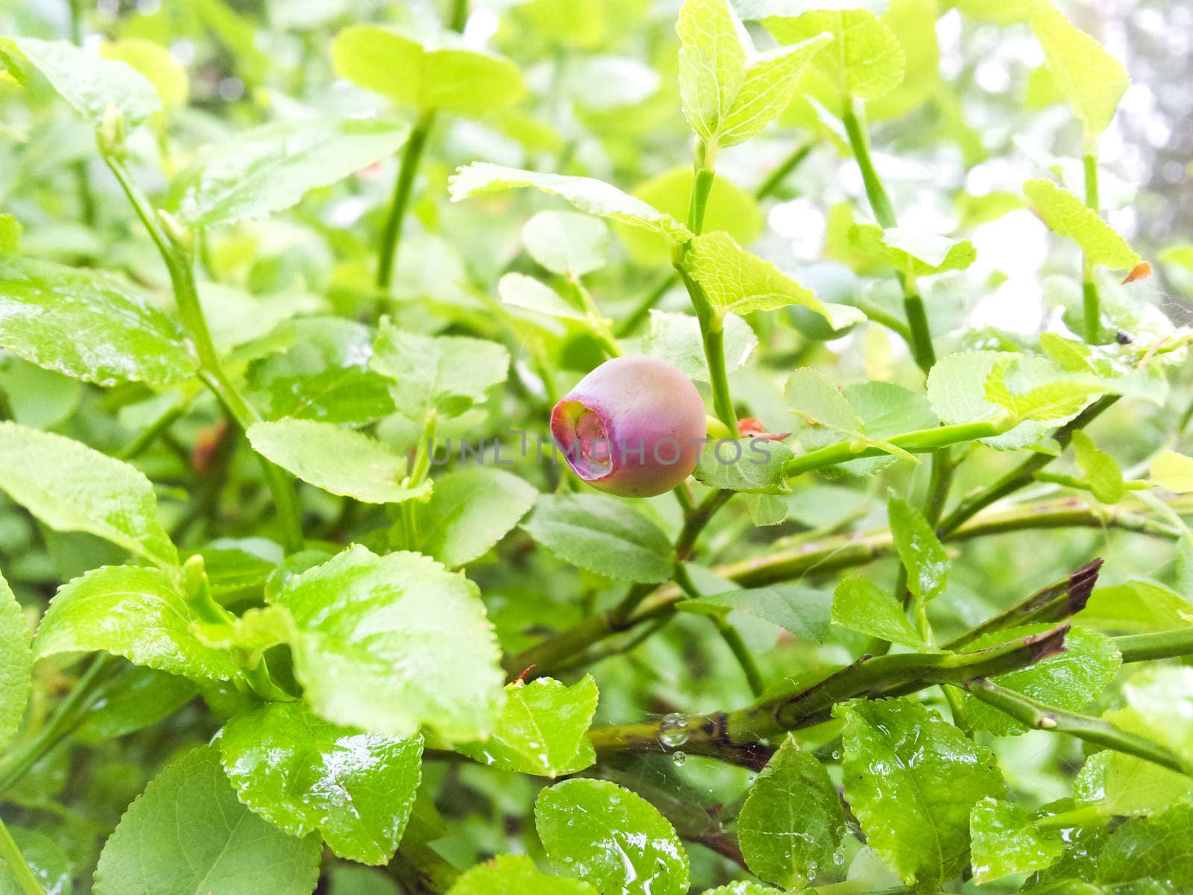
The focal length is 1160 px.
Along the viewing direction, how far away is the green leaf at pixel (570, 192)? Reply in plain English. 5 centimetres.
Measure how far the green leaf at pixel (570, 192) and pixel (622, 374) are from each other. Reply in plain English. About 1 centimetre, straight-line.
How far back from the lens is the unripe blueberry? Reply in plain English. Estimated at 6 centimetres.
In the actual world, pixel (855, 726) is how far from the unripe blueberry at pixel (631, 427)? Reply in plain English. They're about 2 centimetres apart.
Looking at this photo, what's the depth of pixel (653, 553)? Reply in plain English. Depth: 7 centimetres.
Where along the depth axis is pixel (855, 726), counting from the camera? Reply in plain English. Its depth is about 6 centimetres.
